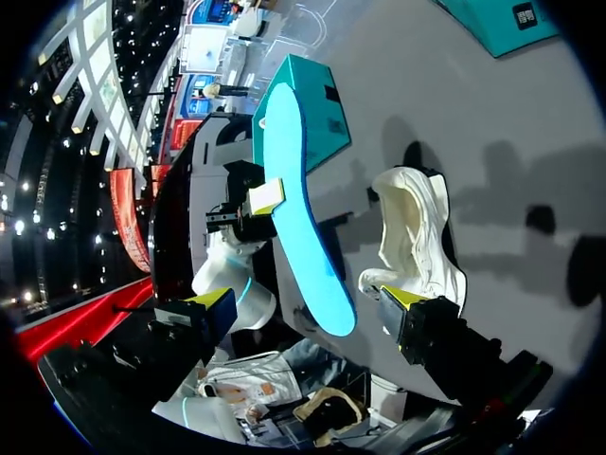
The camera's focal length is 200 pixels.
Question: Could you estimate how far the insole at <298, 217> is from the camera (cm)? Just the number.
Answer: 16.4

Question: From the camera, how far is pixel <334, 364> (cm)? Just the number.
Answer: 110.2

Question: please estimate depth for pixel <404, 104>
I need it in cm. Just the number.
Answer: 31.6

Question: At what distance from the camera does pixel <455, 241> appear (cm)? Just the number.
Answer: 25.8

Question: I'd like to know how much farther pixel <140, 231> is than pixel <266, 140> from where the camera is. I need it in cm. Just the number.
Answer: 423.1

Question: Estimate the real-world distance between the insole at <298, 217> and pixel <266, 140>. I need it in cm. Just the number.
Answer: 10.3

Question: How far from the camera would you say pixel <440, 245> is (cm)? Just the number.
Answer: 23.6

